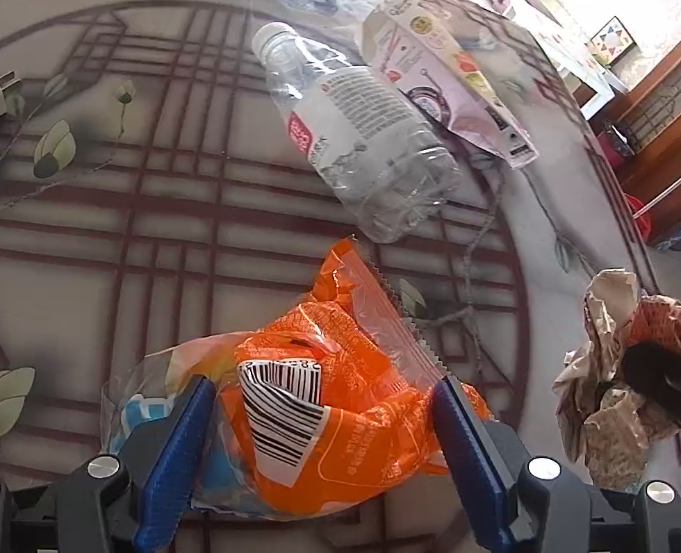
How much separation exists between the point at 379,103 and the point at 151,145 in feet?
0.411

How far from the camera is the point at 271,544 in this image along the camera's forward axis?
0.149 m

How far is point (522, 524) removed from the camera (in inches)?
2.55

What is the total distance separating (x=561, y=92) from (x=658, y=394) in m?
0.493

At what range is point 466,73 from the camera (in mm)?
262

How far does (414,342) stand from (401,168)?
3.43 inches

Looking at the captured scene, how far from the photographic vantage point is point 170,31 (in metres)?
0.261

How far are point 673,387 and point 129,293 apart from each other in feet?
0.724

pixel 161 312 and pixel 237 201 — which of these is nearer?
pixel 161 312

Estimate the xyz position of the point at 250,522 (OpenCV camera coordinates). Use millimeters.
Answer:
(-36, 100, 151)

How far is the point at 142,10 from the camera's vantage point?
0.863 ft

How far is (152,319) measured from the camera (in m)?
0.174

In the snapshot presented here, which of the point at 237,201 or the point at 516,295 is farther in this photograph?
the point at 516,295

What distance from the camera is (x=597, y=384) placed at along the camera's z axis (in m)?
0.143

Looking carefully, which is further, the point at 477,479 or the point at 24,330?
the point at 24,330

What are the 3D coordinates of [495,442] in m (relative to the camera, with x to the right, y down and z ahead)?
(0.035, 0.037, 0.087)

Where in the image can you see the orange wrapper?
(339, 401)

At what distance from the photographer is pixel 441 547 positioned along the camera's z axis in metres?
0.173
